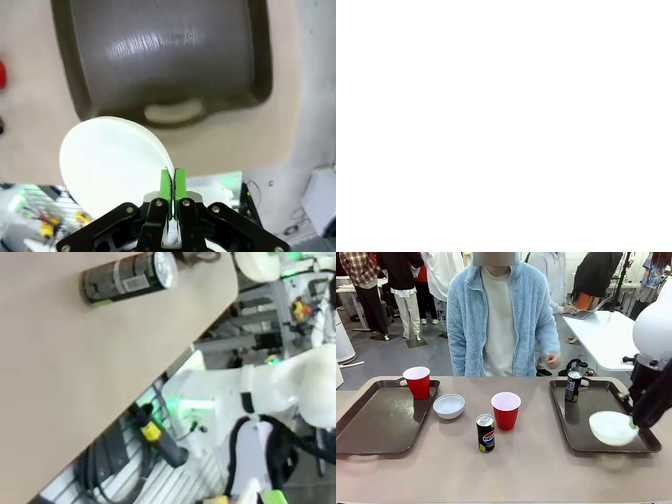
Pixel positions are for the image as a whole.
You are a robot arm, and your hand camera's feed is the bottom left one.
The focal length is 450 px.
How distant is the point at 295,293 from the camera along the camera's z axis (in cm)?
238.9

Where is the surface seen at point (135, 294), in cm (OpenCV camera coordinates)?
(-3.8, -9.8, 52.1)

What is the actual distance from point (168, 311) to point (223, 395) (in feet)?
1.025

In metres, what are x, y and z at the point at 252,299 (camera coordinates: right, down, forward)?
(0.498, -0.449, 2.557)

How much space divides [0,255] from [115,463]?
0.477m

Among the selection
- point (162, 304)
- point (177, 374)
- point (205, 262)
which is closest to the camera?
point (162, 304)

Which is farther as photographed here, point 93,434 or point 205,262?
point 205,262

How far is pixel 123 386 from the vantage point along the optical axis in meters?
0.614

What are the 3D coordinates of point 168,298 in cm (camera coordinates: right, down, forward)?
(0.2, -13.7, 76.6)

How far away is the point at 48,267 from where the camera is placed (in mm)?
499

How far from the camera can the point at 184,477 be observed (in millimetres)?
1070

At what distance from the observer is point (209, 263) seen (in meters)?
0.962

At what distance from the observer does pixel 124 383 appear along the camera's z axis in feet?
2.032

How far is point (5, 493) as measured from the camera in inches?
16.20

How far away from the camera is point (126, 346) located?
2.075 ft

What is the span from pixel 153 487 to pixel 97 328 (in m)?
0.482

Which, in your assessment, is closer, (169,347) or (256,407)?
(169,347)

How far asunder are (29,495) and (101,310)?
266 millimetres

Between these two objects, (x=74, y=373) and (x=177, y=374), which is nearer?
(x=74, y=373)

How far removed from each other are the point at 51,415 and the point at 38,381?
4.2cm

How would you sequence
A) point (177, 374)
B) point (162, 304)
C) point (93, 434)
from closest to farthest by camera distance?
1. point (93, 434)
2. point (162, 304)
3. point (177, 374)

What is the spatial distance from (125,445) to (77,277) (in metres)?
0.386

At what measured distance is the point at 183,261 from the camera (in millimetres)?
805
